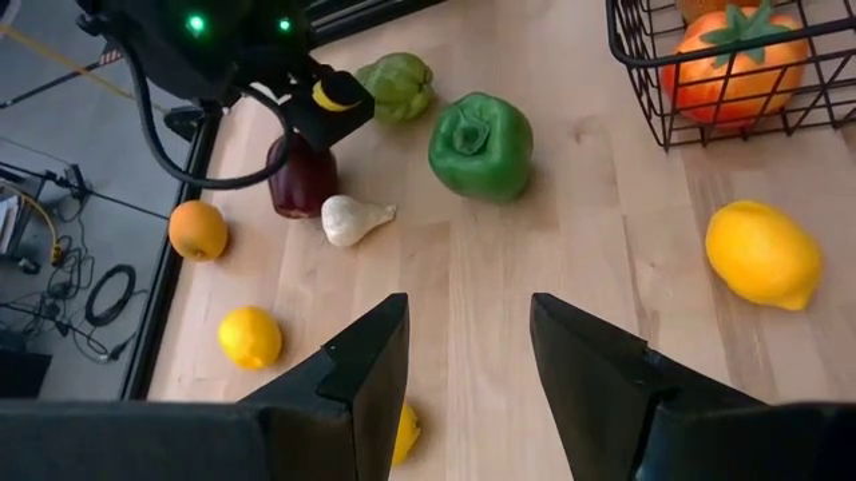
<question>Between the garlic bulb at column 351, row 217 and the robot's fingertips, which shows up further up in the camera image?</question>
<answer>The garlic bulb at column 351, row 217.</answer>
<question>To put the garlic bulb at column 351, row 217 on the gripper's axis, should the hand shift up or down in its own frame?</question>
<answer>Down.</answer>
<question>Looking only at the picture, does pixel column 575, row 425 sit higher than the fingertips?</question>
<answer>No.</answer>
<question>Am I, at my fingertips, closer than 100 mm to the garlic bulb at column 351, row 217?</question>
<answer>No.</answer>
